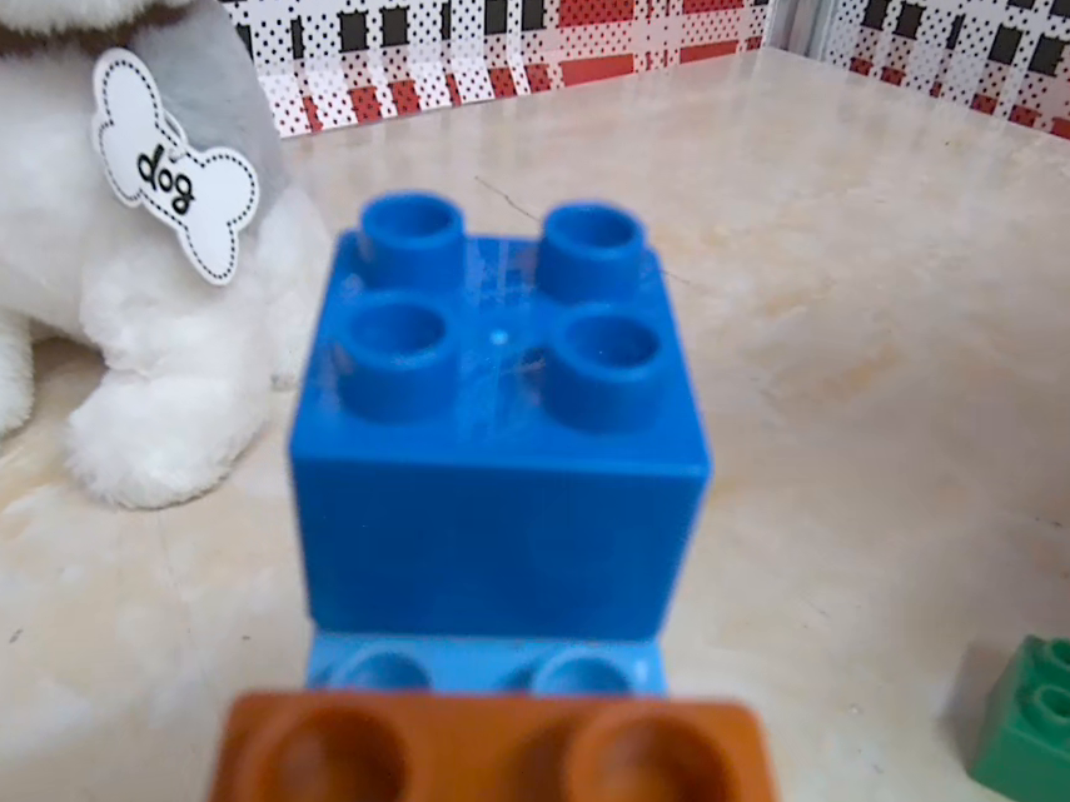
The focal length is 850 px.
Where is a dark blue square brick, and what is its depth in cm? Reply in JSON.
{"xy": [501, 468], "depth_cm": 6.0}
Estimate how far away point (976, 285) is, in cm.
38.0
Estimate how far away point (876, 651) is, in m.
0.223
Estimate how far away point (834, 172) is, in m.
0.475
